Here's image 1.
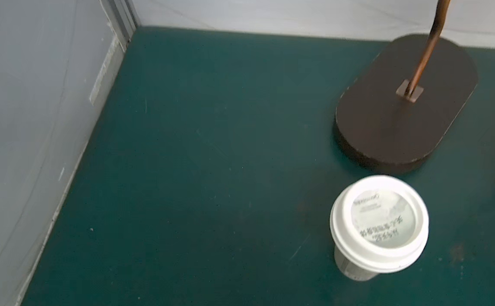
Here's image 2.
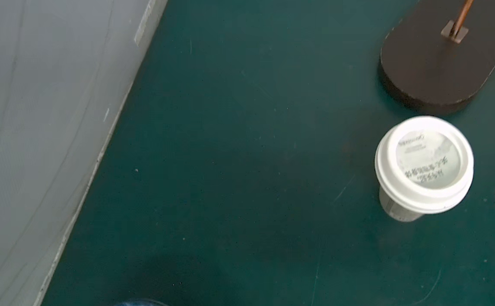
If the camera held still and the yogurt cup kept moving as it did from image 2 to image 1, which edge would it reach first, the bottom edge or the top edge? the bottom edge
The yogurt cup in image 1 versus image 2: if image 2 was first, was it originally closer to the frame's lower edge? no
